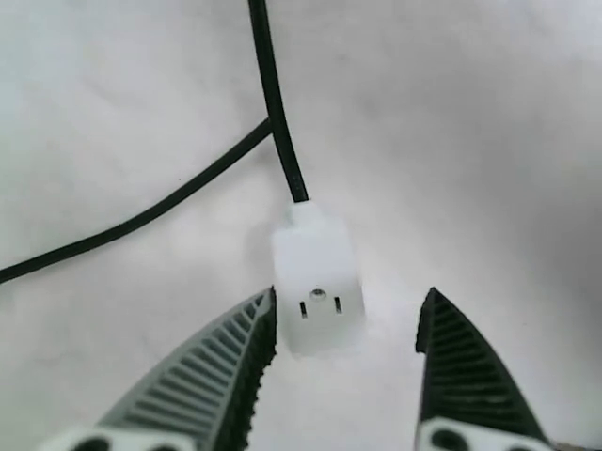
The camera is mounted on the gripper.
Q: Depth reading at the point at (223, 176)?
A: Approx. 5.7 inches.
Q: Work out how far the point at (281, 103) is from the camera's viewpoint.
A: Approx. 5.2 inches.
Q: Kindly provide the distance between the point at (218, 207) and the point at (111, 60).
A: Approx. 2.2 inches.
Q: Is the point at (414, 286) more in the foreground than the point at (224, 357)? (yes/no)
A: No.
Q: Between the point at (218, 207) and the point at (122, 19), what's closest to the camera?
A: The point at (122, 19).
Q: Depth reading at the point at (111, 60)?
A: Approx. 5.2 inches.
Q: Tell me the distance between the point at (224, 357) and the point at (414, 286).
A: Approx. 3.4 inches.
